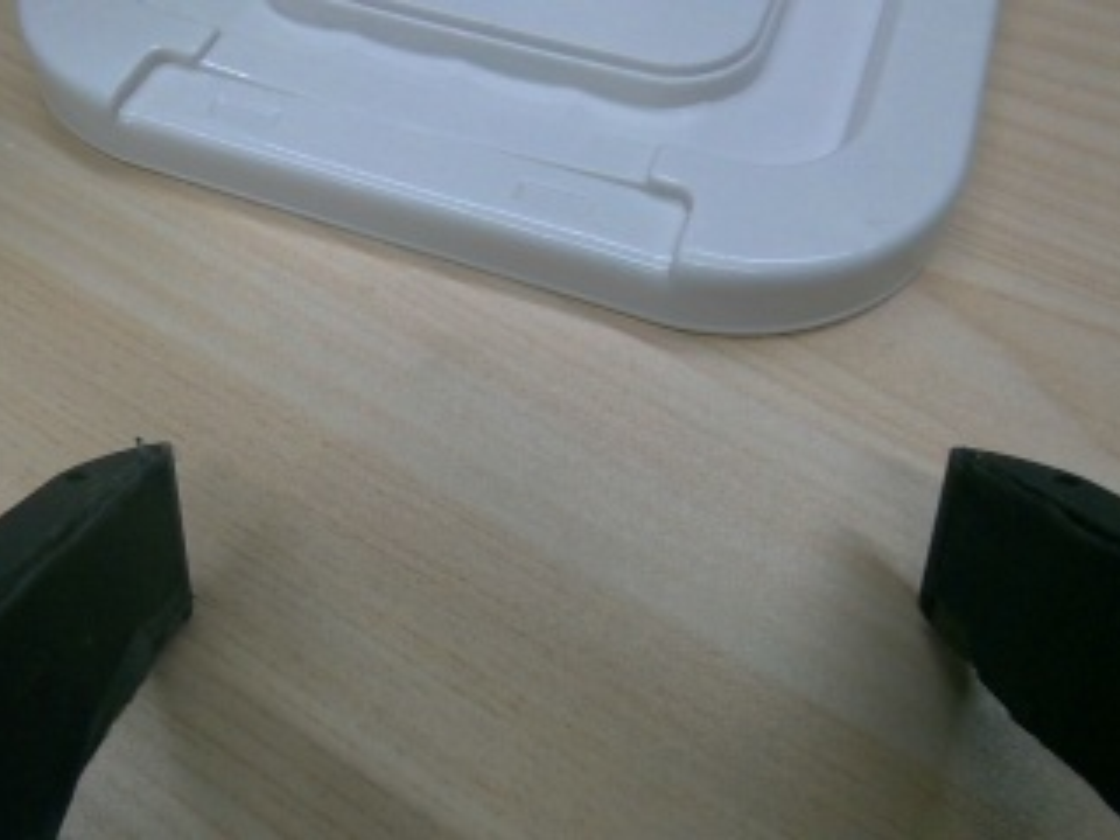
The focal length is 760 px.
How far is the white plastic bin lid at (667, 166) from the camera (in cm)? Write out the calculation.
Physical size ≈ 13.1 cm
Edges: (145, 166), (967, 166)
Size in the image = 967 − 145 = 822 px
Distance from the camera = focal length × physical size / size in the image = 760 × 13.1 / 822 = 12.1 cm
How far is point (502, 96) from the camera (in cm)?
13.0
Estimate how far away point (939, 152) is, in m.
0.115
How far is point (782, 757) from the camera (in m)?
0.088
